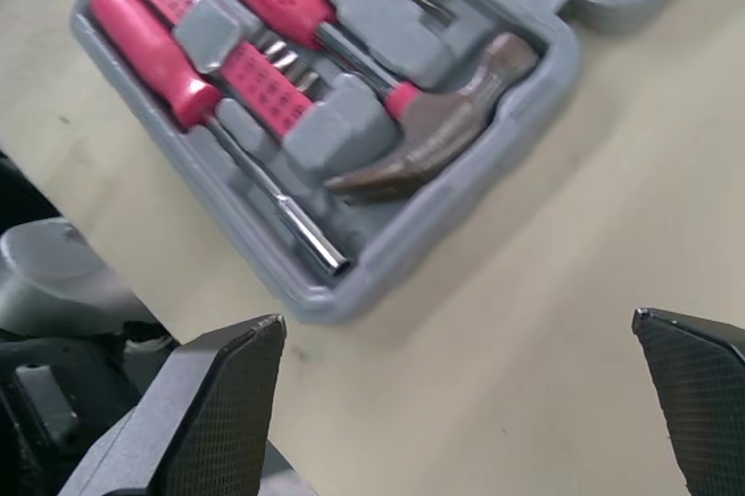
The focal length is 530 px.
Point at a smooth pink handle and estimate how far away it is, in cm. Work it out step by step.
Position in the image: (147, 45)
Edges: (134, 68), (171, 36)
Span in pixels = √((171 - 134)² + (68 - 36)²) = 49 px
Actual span ≈ 2.1 cm
Depth = focal length × actual span / span in pixels = 530 × 2.1 / 49 = 22.7 cm
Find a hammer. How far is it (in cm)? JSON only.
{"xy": [442, 125], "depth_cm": 16.4}
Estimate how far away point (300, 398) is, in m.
0.185
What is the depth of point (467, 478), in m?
0.163
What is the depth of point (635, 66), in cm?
16.8
